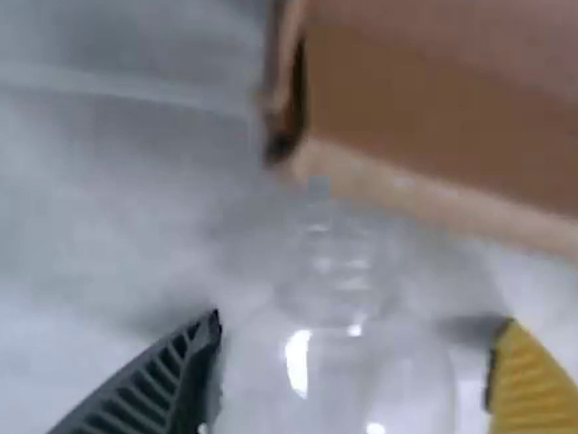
(1) Can you measure the point at [174, 94] to the point at [36, 330] in inches? Leave out the unit.
Solution: 2.4
(2) Estimate the camera's range to the point at [498, 282]. Answer in inches. Leave out the unit.
Solution: 4.9
(3) Depth reading at the point at [378, 251] in inches? Leave out the unit.
Solution: 4.8
(4) What's the depth to the point at [126, 147] in inches? Leave out the unit.
Solution: 4.4
(5) Say which is nearer to the lens: the point at [36, 330] or the point at [518, 8].
Solution: point at [518, 8]
(6) Guess how far the point at [68, 139] is from the lens. Answer in inches. Leave out the unit.
Solution: 4.4
(7) Could you estimate how far the point at [174, 94] is from the camera in inches? Leave out the unit.
Solution: 4.3
